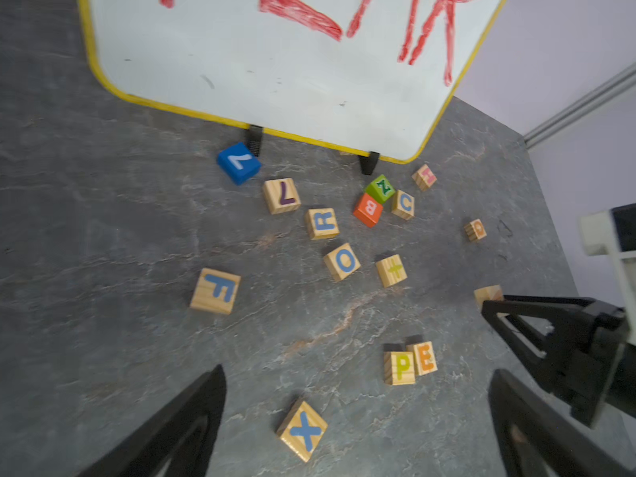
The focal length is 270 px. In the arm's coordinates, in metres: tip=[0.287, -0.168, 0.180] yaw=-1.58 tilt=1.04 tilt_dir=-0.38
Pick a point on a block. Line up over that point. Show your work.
Block: at (302, 429)
Spot straight below the gripper: (243, 382)
Gap right in the picture ≈ 0.049 m
Gap up in the picture ≈ -0.034 m
Picture right, in the arm's axes = (cos(yaw), sin(yaw)) = (cos(-1.58), sin(-1.58)) = (-0.009, -1.000)
Picture up, in the arm's axes = (-sin(yaw), cos(yaw)) = (1.000, -0.009)
Move = gap right × picture right + gap up × picture up = 0.049 × (-0.009, -1.000) + (-0.034) × (1.000, -0.009) = (-0.034, -0.049) m
Goal = tip + move = (0.287, -0.168) + (-0.034, -0.049) = (0.253, -0.217) m
Length of the move = √((-0.034)² + (-0.049)²) = 0.060 m
Lined up already (within 0.02 m)? 0.060 ≥ 0.02, so no
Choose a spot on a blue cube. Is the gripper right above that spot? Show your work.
Blue cube: at (238, 163)
Spot straight below the gripper: (243, 382)
Gap right in the picture ≈ -0.041 m
Gap up in the picture ≈ 0.184 m
Picture right, in the arm's axes = (cos(yaw), sin(yaw)) = (cos(-1.58), sin(-1.58)) = (-0.009, -1.000)
Picture up, in the arm's axes = (-sin(yaw), cos(yaw)) = (1.000, -0.009)
Move = gap right × picture right + gap up × picture up = -0.041 × (-0.009, -1.000) + 0.184 × (1.000, -0.009) = (0.184, 0.039) m
Goal = tip + move = (0.287, -0.168) + (0.184, 0.039) = (0.471, -0.129) m
Length of the move = √(0.184² + 0.039²) = 0.188 m
Lined up (within 0.02 m)? 0.188 ≥ 0.02, so no
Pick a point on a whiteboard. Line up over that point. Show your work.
Whiteboard: at (267, 63)
Spot straight below the gripper: (243, 382)
Gap right in the picture ≈ -0.038 m (measured parallel to the ground, though from here the point appears right of the landing spot)
Gap up in the picture ≈ 0.251 m
Picture right, in the arm's axes = (cos(yaw), sin(yaw)) = (cos(-1.58), sin(-1.58)) = (-0.009, -1.000)
Picture up, in the arm's axes = (-sin(yaw), cos(yaw)) = (1.000, -0.009)
Move = gap right × picture right + gap up × picture up = -0.038 × (-0.009, -1.000) + 0.251 × (1.000, -0.009) = (0.251, 0.036) m
Goal = tip + move = (0.287, -0.168) + (0.251, 0.036) = (0.538, -0.132) m
Length of the move = √(0.251² + 0.036²) = 0.254 m
Lined up already (within 0.02 m)? 0.254 ≥ 0.02, so no
